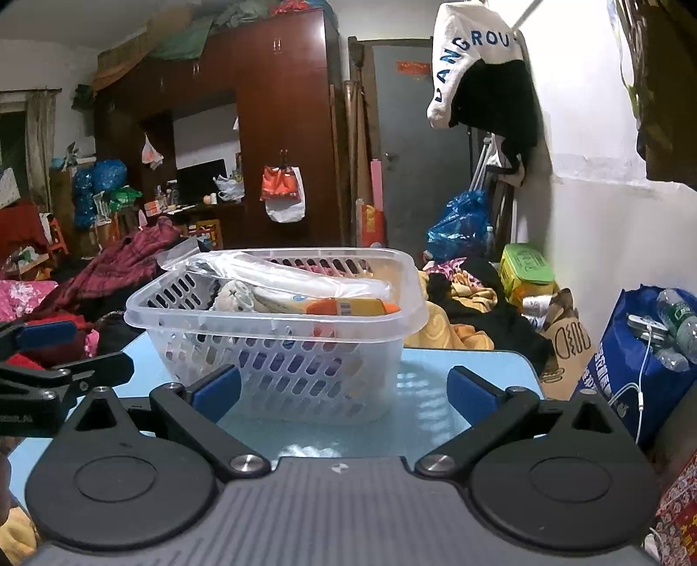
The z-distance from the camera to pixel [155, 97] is 228.3cm.
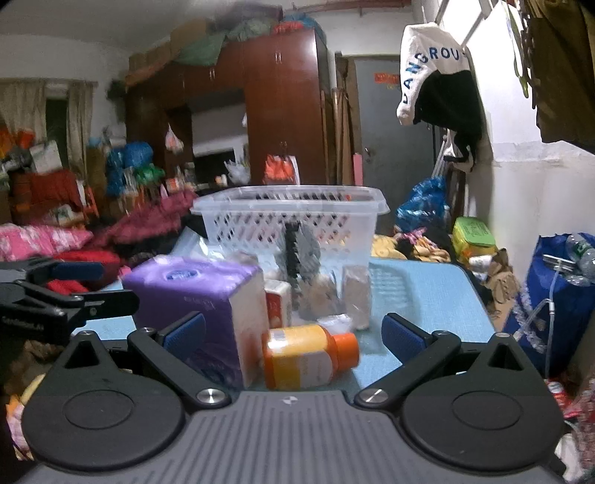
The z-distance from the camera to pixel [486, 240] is 100.8cm.
